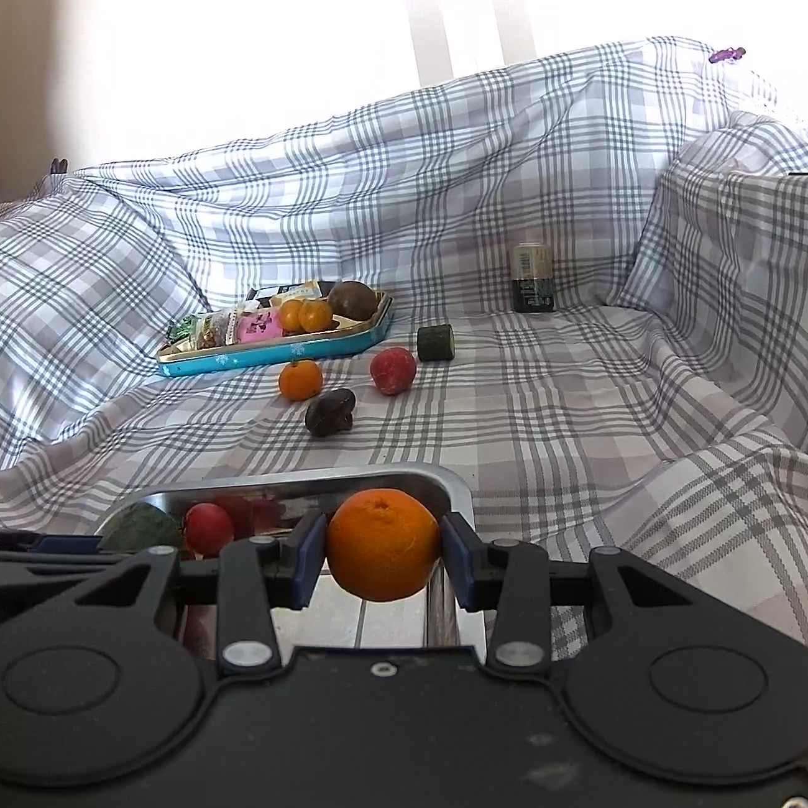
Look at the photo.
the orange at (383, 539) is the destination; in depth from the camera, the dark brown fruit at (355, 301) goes closer
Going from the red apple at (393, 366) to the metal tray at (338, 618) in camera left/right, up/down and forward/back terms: 1.3 in to the left, 5.8 in down and 7.0 in back.
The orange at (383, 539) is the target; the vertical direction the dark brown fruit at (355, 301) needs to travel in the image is down.
